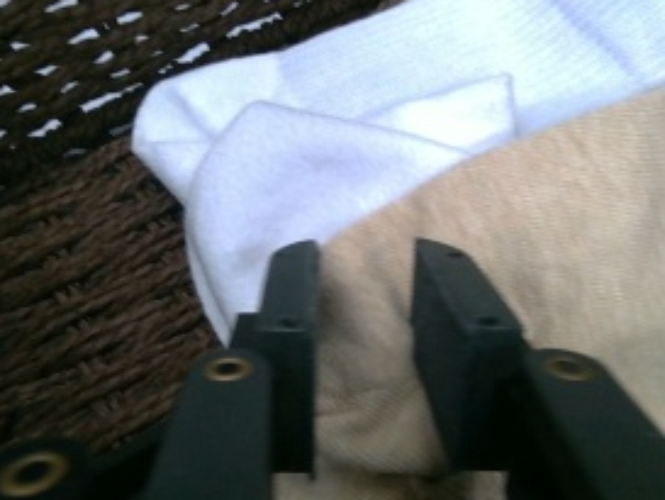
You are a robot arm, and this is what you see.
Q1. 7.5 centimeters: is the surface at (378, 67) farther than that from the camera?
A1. Yes

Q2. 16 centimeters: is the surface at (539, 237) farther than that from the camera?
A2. No

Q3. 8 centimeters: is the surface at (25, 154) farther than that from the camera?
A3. Yes

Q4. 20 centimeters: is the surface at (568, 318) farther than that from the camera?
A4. No

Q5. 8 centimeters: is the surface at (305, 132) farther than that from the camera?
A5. Yes

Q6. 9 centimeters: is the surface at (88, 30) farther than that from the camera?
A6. Yes

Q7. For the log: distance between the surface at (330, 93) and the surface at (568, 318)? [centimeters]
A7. 9.2

